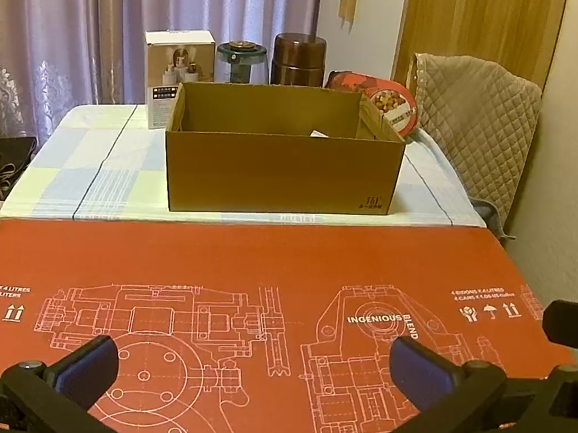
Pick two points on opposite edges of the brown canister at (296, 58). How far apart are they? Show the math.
True size ≈ 10.6 cm
Edges: (272, 57), (325, 61)
Size in the image = √((325 - 272)² + (61 - 57)²) = 53 px
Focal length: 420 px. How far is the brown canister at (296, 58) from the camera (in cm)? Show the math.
Distance from the camera = focal length × true size / size in the image = 420 × 10.6 / 53 = 84.0 cm
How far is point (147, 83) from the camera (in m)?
0.751
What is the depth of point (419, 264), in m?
0.543
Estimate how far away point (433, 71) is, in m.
0.846
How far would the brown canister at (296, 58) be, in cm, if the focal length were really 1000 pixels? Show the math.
Distance from the camera = focal length × true size / size in the image = 1000 × 10.6 / 53 = 200.0 cm
